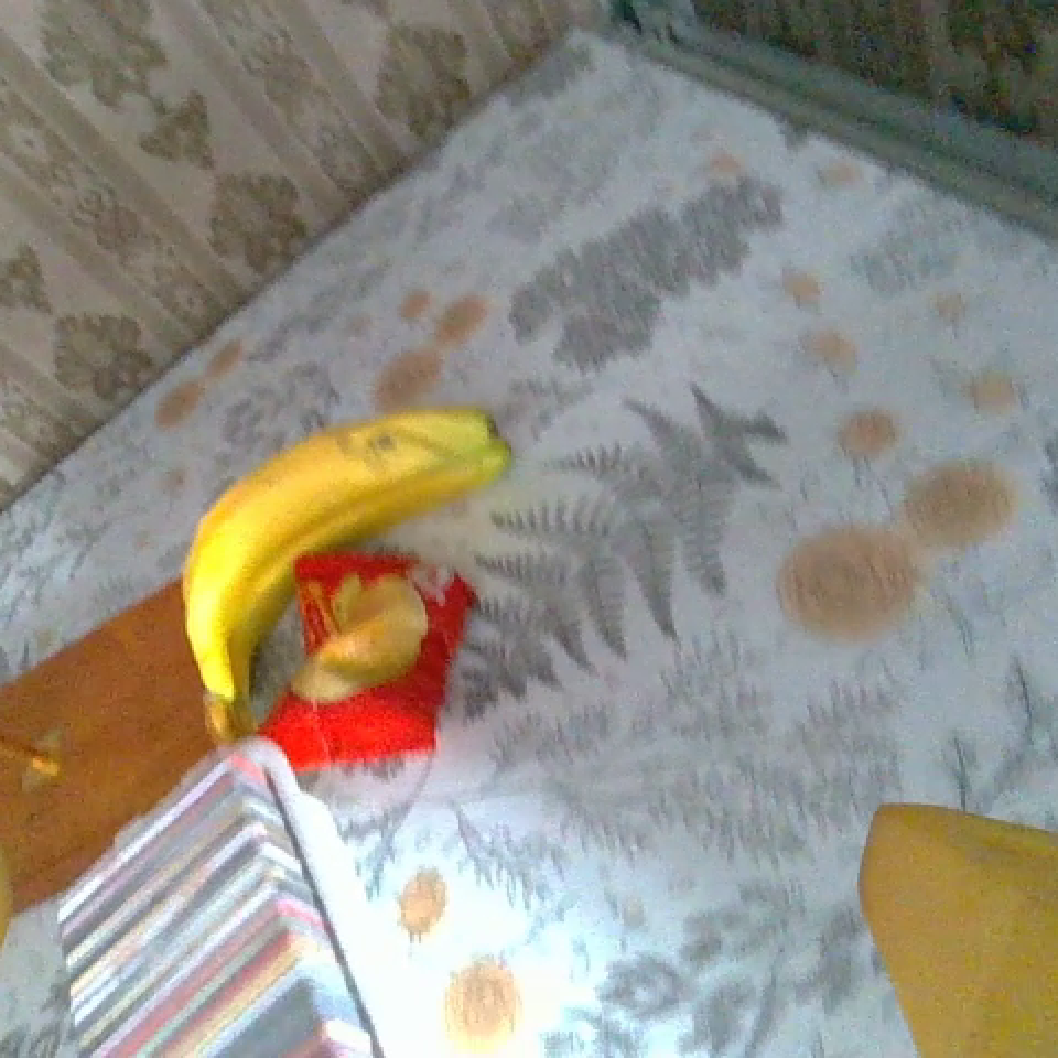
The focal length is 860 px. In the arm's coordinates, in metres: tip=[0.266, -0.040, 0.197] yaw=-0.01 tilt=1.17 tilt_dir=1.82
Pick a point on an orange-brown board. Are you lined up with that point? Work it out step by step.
Orange-brown board: at (91, 730)
Going straight down, the gripper lands at: (803, 1038)
Offset right in the image ≈ -0.276 m
Offset up in the image ≈ 0.142 m
Image right, in the arm's axes = (cos(yaw), sin(yaw)) = (cos(-0.01), sin(-0.01)) = (1.000, -0.010)
Image up, in the arm's axes = (-sin(yaw), cos(yaw)) = (0.010, 1.000)
Move = offset right × image right + offset up × image up = -0.276 × (1.000, -0.010) + 0.142 × (0.010, 1.000) = (-0.275, 0.145) m
Goal = tip + move = (0.266, -0.040) + (-0.275, 0.145) = (-0.009, 0.105) m
Distance to move = √((-0.275)² + 0.145²) = 0.311 m
Lined up (within 0.02 m)? 0.311 ≥ 0.02, so no
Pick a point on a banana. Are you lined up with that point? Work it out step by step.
Banana: at (311, 519)
Going straight down, the gripper lands at: (803, 1038)
Offset right in the image ≈ -0.134 m
Offset up in the image ≈ 0.192 m
Image right, in the arm's axes = (cos(yaw), sin(yaw)) = (cos(-0.01), sin(-0.01)) = (1.000, -0.010)
Image up, in the arm's axes = (-sin(yaw), cos(yaw)) = (0.010, 1.000)
Move = offset right × image right + offset up × image up = -0.134 × (1.000, -0.010) + 0.192 × (0.010, 1.000) = (-0.132, 0.193) m
Goal = tip + move = (0.266, -0.040) + (-0.132, 0.193) = (0.134, 0.153) m
Distance to move = √((-0.132)² + 0.193²) = 0.234 m
Lined up (within 0.02 m)? 0.234 ≥ 0.02, so no
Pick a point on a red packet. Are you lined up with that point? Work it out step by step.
Red packet: at (378, 664)
Going straight down, the gripper lands at: (803, 1038)
Offset right in the image ≈ -0.109 m
Offset up in the image ≈ 0.124 m
Image right, in the arm's axes = (cos(yaw), sin(yaw)) = (cos(-0.01), sin(-0.01)) = (1.000, -0.010)
Image up, in the arm's axes = (-sin(yaw), cos(yaw)) = (0.010, 1.000)
Move = offset right × image right + offset up × image up = -0.109 × (1.000, -0.010) + 0.124 × (0.010, 1.000) = (-0.108, 0.125) m
Goal = tip + move = (0.266, -0.040) + (-0.108, 0.125) = (0.158, 0.085) m
Distance to move = √((-0.108)² + 0.125²) = 0.165 m
Lined up (within 0.02 m)? 0.165 ≥ 0.02, so no
